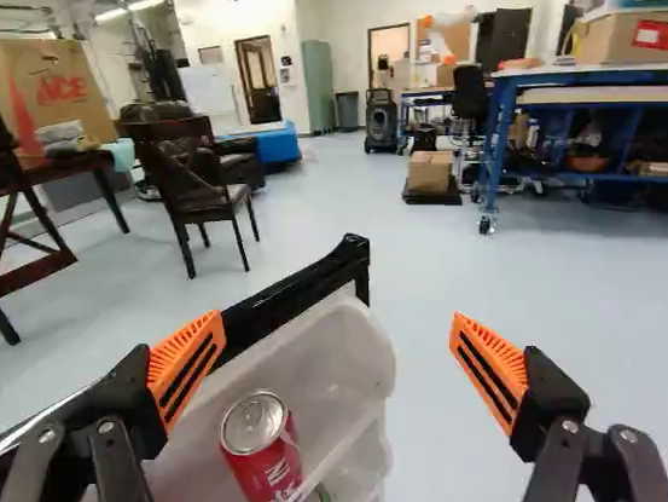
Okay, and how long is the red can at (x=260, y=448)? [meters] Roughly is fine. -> 0.09 m.
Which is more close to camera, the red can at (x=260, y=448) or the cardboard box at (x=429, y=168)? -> The red can.
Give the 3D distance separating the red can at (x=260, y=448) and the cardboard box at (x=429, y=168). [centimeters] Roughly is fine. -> Just about 281 cm.
